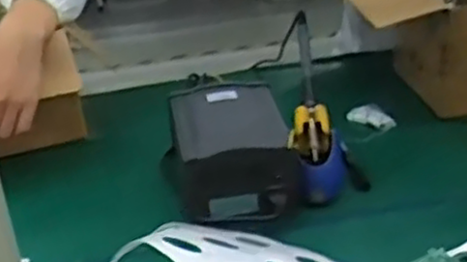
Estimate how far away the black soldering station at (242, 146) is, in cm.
87.3
